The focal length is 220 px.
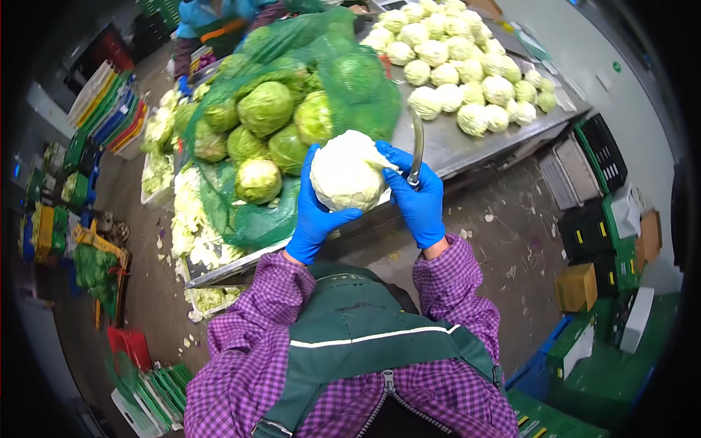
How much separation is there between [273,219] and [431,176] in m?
0.471

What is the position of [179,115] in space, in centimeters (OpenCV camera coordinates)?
(-67.4, -40.5, 63.9)

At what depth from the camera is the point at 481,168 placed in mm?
1095

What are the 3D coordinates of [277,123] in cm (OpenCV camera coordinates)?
(-18.4, -24.2, 53.1)

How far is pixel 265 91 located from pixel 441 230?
1.630 ft

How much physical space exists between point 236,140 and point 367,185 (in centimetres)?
47.7

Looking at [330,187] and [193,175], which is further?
[193,175]

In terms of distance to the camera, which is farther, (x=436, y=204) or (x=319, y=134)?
(x=319, y=134)

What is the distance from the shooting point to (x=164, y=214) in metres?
1.432

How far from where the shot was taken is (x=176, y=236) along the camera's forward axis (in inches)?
23.49

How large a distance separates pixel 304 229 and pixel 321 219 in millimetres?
36

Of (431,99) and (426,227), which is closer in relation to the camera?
(426,227)

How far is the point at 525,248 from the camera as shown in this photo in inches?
53.46

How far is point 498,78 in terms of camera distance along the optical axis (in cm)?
57.1

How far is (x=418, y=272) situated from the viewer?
329mm

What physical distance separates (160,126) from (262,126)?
0.688 meters

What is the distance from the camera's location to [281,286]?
0.355 meters

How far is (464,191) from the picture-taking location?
4.747 feet

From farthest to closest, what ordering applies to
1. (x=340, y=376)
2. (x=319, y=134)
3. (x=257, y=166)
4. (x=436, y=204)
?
1. (x=257, y=166)
2. (x=319, y=134)
3. (x=436, y=204)
4. (x=340, y=376)

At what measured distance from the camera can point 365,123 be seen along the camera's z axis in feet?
1.765

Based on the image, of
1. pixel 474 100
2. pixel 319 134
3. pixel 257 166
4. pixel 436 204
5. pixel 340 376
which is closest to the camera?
pixel 340 376

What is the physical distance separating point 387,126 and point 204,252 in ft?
2.285

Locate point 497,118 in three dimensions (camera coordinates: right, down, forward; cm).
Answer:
(54.1, -35.4, 62.0)
